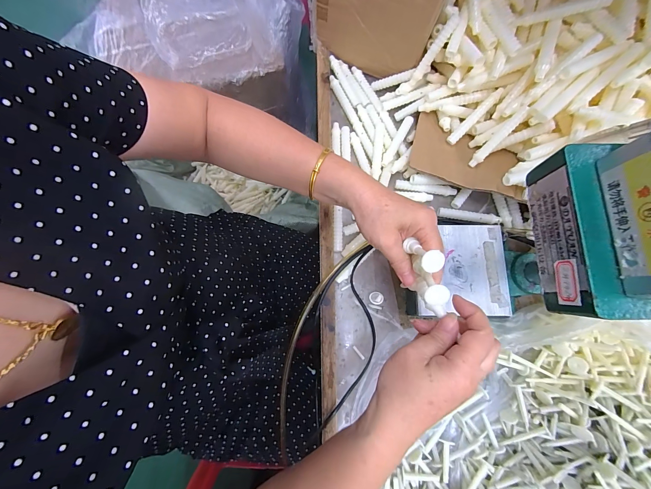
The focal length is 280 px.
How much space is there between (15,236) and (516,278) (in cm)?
49.0

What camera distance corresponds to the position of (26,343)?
0.169 metres

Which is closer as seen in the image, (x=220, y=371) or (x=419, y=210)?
(x=419, y=210)

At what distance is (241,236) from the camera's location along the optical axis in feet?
1.532

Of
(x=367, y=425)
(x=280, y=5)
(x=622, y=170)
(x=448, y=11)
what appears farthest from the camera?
(x=280, y=5)

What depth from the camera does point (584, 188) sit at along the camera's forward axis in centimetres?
15.1

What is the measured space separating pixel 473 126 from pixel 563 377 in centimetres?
35.8

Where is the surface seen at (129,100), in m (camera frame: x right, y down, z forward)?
(-0.159, -0.117, 0.228)

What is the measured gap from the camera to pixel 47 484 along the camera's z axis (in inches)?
6.00

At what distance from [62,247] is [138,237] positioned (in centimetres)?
4.0

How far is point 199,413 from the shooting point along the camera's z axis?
1.036 ft

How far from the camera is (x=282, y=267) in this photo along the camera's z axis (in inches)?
19.02

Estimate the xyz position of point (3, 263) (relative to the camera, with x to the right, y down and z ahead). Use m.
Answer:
(-0.177, 0.010, 0.154)

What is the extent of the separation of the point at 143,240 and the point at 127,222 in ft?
0.050

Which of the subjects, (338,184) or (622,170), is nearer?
(622,170)

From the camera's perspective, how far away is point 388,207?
26.0 cm

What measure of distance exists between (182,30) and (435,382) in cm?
98.0

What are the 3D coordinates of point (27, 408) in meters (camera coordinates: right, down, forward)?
(-0.161, 0.089, 0.152)

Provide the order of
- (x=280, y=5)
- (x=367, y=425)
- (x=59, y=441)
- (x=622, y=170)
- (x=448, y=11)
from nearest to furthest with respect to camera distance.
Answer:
(x=622, y=170) < (x=59, y=441) < (x=367, y=425) < (x=448, y=11) < (x=280, y=5)

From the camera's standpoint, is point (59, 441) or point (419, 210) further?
point (419, 210)

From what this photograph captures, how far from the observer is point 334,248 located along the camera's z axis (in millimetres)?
411

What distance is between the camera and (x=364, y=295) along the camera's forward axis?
1.346 ft

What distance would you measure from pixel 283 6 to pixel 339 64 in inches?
13.80
